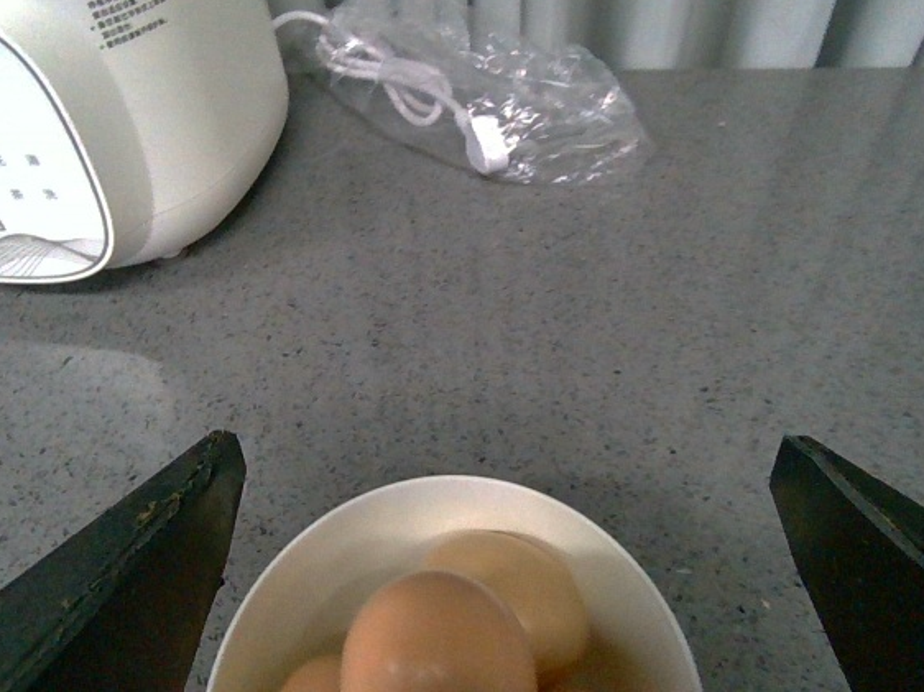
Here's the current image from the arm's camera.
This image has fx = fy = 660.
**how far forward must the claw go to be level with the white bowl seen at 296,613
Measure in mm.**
36 millimeters

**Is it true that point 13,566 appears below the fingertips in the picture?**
yes

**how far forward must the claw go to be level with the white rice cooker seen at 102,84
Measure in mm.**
192 millimeters

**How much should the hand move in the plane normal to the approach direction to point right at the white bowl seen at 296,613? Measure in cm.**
left by 4.8 centimeters and down by 9.3 centimeters

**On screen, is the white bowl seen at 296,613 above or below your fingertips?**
below

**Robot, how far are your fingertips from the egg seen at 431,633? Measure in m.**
0.051 meters

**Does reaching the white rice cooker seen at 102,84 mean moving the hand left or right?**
left

